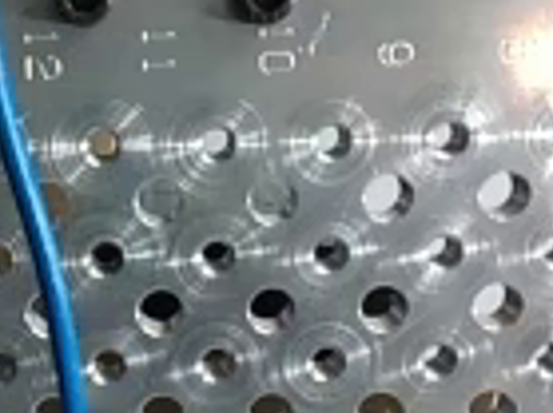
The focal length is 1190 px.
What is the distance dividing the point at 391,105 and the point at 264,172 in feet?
0.080

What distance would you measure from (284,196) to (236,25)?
3.1 cm

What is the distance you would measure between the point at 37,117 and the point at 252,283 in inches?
1.90

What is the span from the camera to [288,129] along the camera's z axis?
0.212 meters

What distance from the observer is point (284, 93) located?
21.1 centimetres

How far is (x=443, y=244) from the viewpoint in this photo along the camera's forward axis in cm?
22.3

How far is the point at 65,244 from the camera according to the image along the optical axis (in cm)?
21.0

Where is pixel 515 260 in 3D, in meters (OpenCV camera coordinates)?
(0.042, 0.010, 0.221)

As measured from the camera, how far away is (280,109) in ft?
0.694

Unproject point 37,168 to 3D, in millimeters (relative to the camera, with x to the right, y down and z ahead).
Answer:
(-41, -7, 208)

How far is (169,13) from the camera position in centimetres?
20.6

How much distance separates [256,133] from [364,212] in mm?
24

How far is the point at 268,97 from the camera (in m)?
0.211

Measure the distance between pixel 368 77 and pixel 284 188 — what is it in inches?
0.92

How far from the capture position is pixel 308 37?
0.690 feet

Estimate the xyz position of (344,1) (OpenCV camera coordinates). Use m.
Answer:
(0.011, -0.034, 0.210)

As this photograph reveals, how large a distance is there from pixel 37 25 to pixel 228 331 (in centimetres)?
6.4

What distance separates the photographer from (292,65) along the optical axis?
0.211 m
